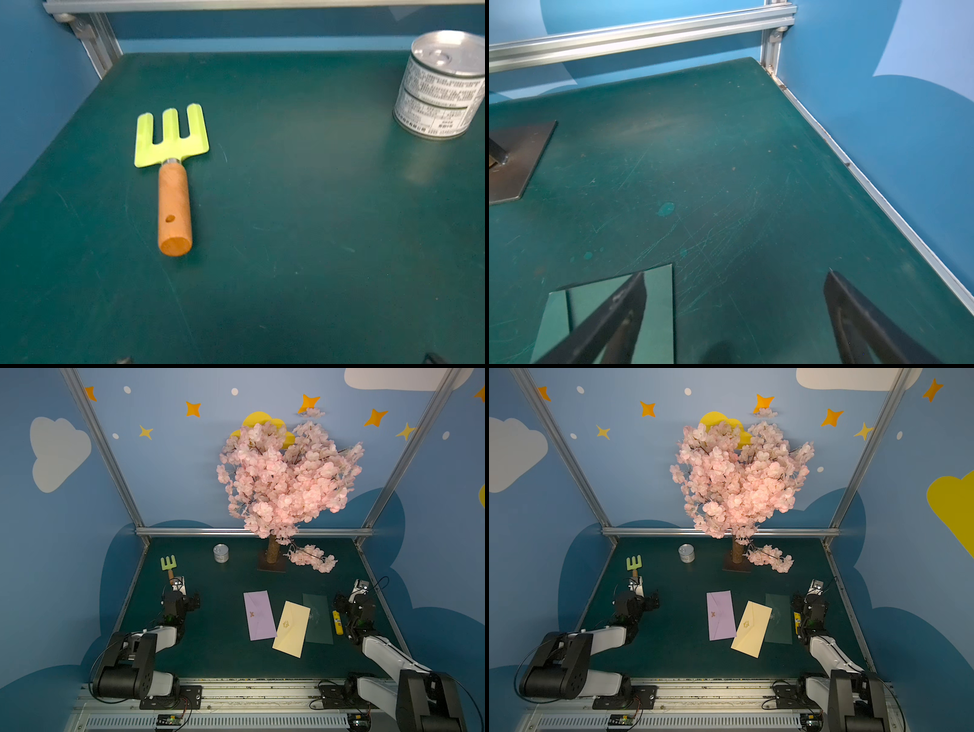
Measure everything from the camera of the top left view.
Q1. do i go right to grab the green garden fork at (170, 169)?
[1] No
[2] Yes
A1. 1

Q2. From the fingertips, how far forward (along the gripper axis) is the green garden fork at (170, 169)?
[1] 6.0 inches
[2] 3.3 inches
A2. 1

